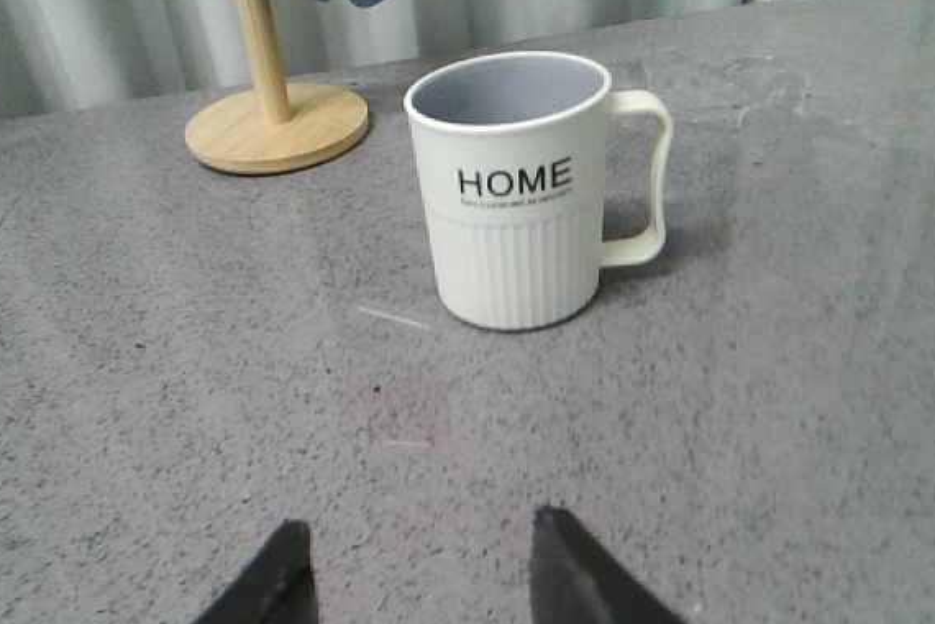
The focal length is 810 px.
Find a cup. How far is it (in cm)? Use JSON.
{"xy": [507, 127], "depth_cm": 29.8}
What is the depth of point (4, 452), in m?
0.34
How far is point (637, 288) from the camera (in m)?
0.38
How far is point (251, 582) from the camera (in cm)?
9.3
